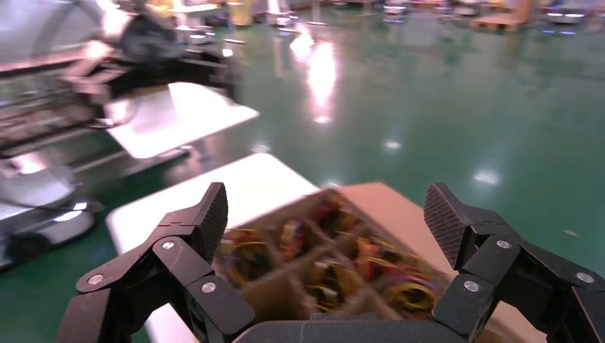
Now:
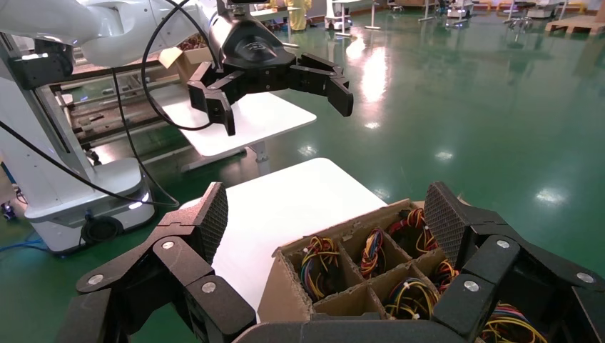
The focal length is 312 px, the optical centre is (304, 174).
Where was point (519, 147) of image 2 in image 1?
[453, 134]
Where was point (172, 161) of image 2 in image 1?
[109, 166]
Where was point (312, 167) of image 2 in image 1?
[252, 164]
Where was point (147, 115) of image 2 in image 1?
[76, 118]
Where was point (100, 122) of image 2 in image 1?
[21, 128]
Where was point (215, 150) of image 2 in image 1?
[151, 152]
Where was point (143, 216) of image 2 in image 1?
[76, 228]
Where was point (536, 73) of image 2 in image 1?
[466, 65]
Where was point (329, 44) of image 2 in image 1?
[274, 40]
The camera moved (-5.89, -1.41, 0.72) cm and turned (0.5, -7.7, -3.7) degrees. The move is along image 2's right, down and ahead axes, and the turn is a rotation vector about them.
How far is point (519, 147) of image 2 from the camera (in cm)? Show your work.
Same point in image 1: (453, 134)
Lens distortion: small
Without the rotation = (453, 134) rotated by (-0.5, 7.7, 3.7) degrees = (511, 146)
Disparity in x = 511 - 519 = -8 px, too small to triangulate
Depth ~ 217.8 cm
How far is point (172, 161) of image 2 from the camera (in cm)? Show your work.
Same point in image 1: (109, 166)
Lens distortion: small
Without the rotation = (109, 166) rotated by (-0.5, 7.7, 3.7) degrees = (164, 159)
Disparity in x = 164 - 172 = -8 px, too small to triangulate
Depth ~ 229.4 cm
